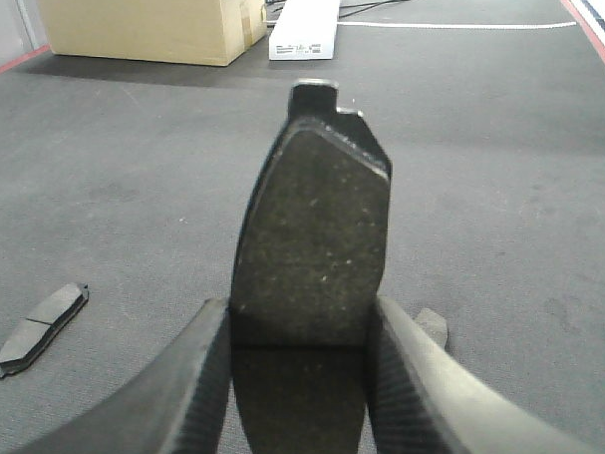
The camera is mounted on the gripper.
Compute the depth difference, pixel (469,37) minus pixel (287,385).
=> 1017 millimetres farther.
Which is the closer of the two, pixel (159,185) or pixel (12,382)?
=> That's pixel (12,382).
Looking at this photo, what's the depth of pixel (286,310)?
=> Roughly 120 millimetres from the viewpoint.
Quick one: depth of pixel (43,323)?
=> Maybe 472 millimetres.
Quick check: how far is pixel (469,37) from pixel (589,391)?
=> roughly 950 millimetres
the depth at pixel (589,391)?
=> It's 402 millimetres away.
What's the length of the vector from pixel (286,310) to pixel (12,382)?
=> Around 419 millimetres.
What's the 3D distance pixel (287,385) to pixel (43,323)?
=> Somewhere around 427 millimetres.
